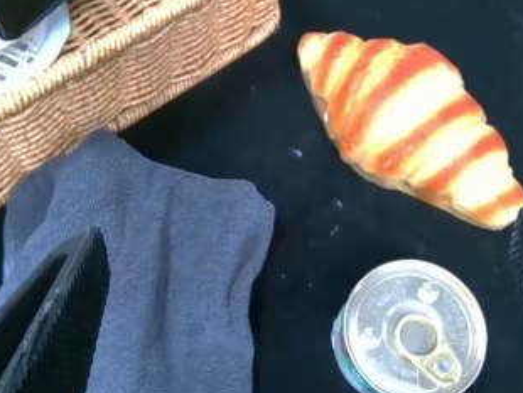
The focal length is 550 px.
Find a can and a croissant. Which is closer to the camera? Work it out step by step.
Can: at (407, 333), depth: about 24.6 cm
Croissant: at (415, 139), depth: about 28.0 cm
Comparison: 24.6 < 28.0
Closer to the camera: can
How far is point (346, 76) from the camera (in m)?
0.29
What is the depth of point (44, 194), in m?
0.27
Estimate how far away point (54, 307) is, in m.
0.09
